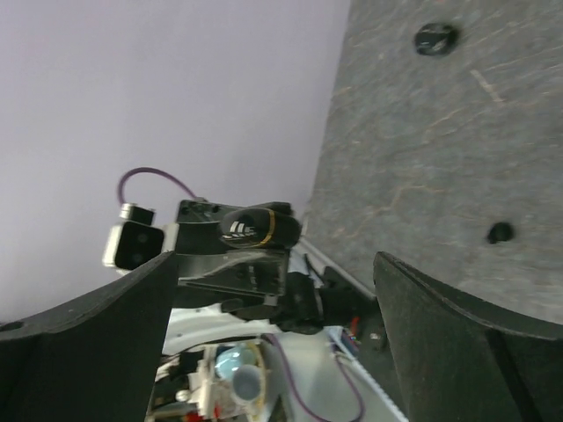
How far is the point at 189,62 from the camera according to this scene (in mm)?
685

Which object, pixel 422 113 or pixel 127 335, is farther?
pixel 422 113

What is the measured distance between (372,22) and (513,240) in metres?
0.462

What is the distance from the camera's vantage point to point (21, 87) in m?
0.598

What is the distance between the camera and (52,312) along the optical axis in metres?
0.085

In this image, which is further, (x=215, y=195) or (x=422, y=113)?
(x=215, y=195)

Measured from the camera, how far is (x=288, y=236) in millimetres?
205

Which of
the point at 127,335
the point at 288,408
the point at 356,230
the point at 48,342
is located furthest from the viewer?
the point at 288,408

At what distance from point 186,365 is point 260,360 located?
70.6cm

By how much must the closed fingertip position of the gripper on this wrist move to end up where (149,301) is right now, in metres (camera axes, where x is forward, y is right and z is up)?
(-0.034, -0.042, -0.010)

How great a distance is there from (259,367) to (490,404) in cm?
87.7

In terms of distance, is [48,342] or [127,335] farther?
[127,335]

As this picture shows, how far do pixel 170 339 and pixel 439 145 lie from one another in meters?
0.476

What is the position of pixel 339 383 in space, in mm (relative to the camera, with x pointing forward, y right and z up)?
(604, 105, -305)

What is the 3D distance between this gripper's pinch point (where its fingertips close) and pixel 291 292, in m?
0.386

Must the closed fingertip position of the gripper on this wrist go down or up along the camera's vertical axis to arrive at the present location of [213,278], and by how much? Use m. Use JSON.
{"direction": "down", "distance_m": 0.033}

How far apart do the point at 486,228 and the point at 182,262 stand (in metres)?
0.326

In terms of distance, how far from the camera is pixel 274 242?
0.203 m

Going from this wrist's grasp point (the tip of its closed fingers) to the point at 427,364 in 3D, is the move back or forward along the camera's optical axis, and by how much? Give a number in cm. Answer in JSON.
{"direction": "back", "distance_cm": 5.3}

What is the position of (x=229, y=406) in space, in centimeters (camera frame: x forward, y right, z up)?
(96.3, -14.3, -55.1)

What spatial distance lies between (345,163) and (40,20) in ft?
1.933

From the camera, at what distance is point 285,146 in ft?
2.639

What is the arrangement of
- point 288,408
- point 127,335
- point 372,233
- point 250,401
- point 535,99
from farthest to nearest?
point 250,401
point 288,408
point 372,233
point 535,99
point 127,335

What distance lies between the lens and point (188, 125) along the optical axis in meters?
0.717

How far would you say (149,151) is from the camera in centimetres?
70.4

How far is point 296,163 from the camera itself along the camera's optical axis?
825mm

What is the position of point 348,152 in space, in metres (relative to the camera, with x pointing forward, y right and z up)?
(0.649, 0.130, 0.112)
